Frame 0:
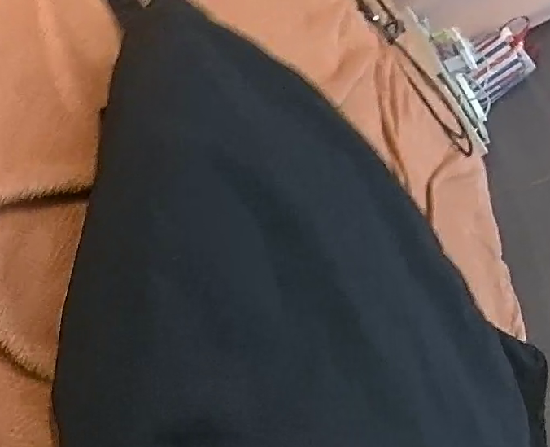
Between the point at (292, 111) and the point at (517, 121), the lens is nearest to the point at (292, 111).
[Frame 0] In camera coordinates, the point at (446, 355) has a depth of 0.251 m.
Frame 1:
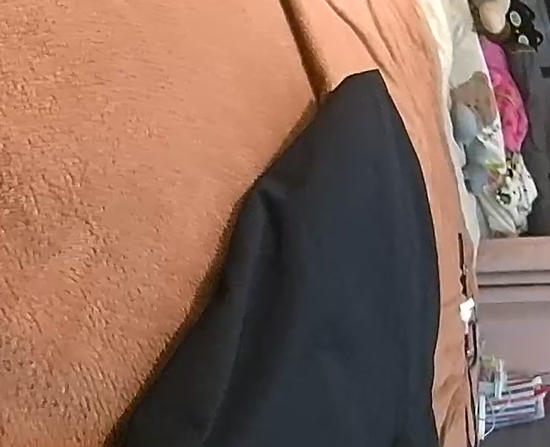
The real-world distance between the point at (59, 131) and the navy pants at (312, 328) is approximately 0.114 m.
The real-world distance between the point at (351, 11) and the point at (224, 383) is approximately 0.444 m.
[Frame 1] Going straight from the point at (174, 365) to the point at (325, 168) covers 0.119 m.
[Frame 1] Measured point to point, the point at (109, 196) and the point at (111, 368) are 0.043 m apart.
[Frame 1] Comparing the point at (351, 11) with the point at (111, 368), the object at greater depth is the point at (351, 11).
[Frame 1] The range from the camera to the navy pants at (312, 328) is 0.183 m.
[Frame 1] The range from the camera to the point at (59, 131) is 0.111 m.
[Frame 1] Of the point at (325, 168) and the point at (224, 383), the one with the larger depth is the point at (325, 168).
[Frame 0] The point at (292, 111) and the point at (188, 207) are 0.090 m apart.
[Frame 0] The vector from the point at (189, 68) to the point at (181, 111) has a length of 0.023 m.
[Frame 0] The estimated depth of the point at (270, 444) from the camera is 0.137 m.
